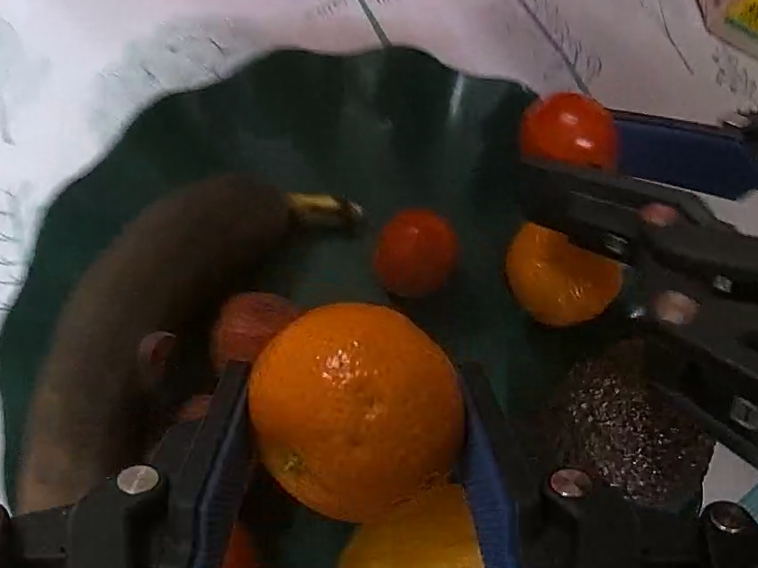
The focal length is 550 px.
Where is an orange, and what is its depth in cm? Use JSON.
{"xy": [356, 401], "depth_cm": 8.9}
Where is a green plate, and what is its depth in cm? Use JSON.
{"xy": [381, 128], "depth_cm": 19.6}
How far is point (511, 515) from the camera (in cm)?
6.7
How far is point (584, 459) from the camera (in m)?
0.13
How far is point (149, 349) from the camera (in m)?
0.14
